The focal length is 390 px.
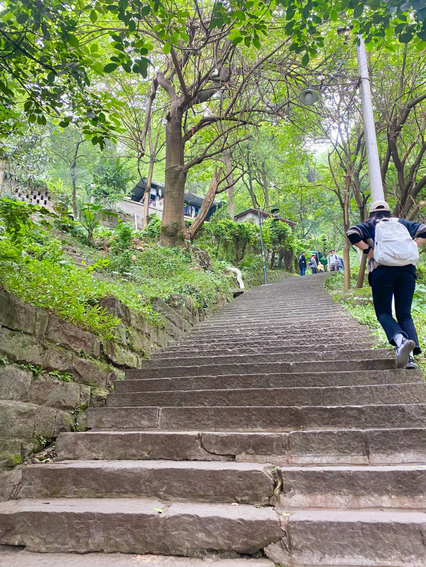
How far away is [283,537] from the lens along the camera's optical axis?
6.82 ft

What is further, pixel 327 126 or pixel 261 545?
pixel 327 126

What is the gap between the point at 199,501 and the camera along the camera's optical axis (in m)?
2.49

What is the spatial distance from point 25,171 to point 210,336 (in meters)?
6.56

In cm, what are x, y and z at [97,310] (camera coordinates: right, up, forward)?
(-131, -31, 440)

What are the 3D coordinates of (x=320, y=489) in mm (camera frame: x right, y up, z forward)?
(658, -1264, 2371)

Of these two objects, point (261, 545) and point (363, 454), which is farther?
point (363, 454)

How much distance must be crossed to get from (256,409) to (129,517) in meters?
1.29

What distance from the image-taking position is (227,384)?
396 centimetres

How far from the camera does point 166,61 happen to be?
10352mm

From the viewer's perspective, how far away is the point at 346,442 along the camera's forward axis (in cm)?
271

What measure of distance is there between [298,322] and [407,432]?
374 centimetres

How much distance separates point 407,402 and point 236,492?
171 centimetres

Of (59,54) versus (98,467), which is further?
(59,54)

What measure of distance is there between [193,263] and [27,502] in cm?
732

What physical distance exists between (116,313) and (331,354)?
100 inches

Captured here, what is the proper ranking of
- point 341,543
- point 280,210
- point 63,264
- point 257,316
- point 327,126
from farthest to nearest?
point 280,210 → point 327,126 → point 257,316 → point 63,264 → point 341,543

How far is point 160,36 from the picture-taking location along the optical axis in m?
3.57

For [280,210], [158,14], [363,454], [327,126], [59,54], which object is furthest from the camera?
[280,210]

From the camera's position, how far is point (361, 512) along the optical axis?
86.3 inches

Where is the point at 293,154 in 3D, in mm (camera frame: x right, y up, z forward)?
(2471, 3982, 11914)

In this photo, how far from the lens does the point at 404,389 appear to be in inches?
129

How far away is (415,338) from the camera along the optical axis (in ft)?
12.0
